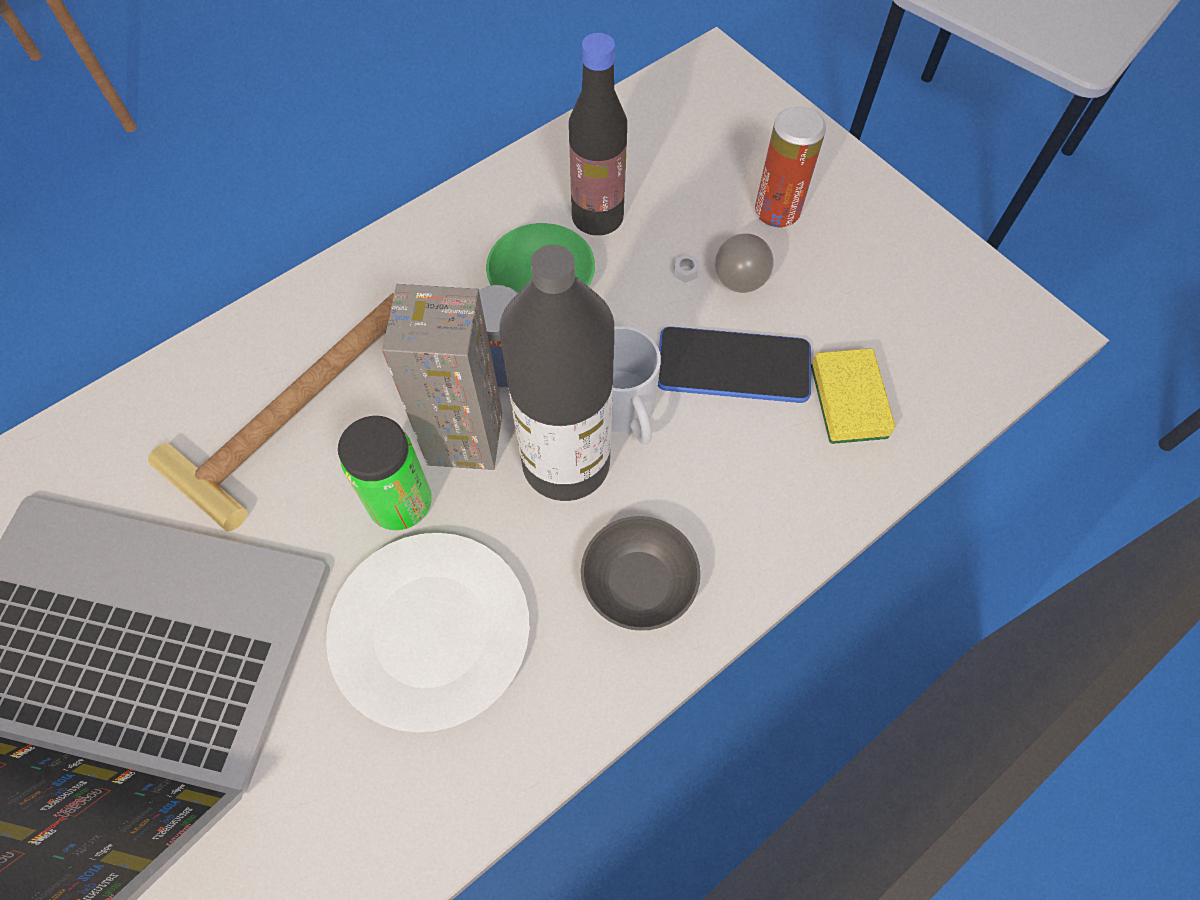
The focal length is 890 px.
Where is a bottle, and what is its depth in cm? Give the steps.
Location: (560, 377)
Endpoints: (506, 373), (612, 373)
Apparent size = 612 - 506 = 106 px
Real size ≈ 8.2 cm
Distance from the camera = focal length × real size / apparent size = 890 × 8.2 / 106 = 68.8 cm
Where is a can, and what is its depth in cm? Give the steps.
Location: (789, 166)
Endpoints: (775, 226), (804, 107)
Apparent size = √((804 - 775)² + (226 - 107)²) = 122 px
Real size ≈ 13.4 cm
Distance from the camera = focal length × real size / apparent size = 890 × 13.4 / 122 = 97.8 cm
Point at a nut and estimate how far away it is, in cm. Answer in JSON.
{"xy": [688, 263], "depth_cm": 98.8}
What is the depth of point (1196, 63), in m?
2.239
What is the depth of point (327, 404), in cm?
91.3
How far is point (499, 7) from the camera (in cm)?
231.9
